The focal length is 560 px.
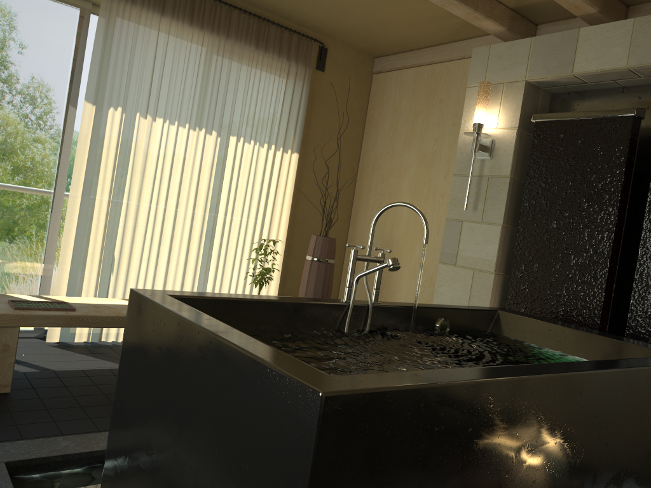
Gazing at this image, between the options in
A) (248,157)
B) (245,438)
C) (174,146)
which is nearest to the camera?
(245,438)

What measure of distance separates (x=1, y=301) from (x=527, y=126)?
325 cm

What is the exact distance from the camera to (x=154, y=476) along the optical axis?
1580 millimetres

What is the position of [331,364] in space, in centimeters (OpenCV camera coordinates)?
(2, 40, 175)

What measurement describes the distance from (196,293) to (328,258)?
7.13 ft

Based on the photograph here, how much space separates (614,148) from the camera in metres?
3.08

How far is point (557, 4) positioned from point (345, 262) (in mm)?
2701

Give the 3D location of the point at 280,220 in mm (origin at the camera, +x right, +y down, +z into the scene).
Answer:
(-375, -122, 4718)

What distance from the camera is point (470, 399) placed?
52.4 inches

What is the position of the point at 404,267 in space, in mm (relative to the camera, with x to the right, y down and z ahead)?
(650, 261, 4627)

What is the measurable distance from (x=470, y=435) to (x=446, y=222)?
2.68 m

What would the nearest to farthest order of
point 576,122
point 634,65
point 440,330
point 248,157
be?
1. point 440,330
2. point 634,65
3. point 576,122
4. point 248,157

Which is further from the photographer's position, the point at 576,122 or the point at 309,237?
the point at 309,237

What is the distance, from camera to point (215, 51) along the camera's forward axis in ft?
13.8

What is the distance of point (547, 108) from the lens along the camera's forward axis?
3731 millimetres

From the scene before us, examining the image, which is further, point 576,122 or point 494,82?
point 494,82

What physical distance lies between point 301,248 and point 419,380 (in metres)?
3.70

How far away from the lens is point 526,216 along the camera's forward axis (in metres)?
3.46

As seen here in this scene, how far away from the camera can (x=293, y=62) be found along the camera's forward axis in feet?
15.2

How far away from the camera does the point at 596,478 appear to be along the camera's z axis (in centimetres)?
178

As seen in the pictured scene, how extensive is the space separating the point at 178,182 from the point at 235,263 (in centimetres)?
80

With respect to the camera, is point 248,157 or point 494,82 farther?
point 248,157

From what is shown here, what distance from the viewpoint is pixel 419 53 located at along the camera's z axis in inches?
187
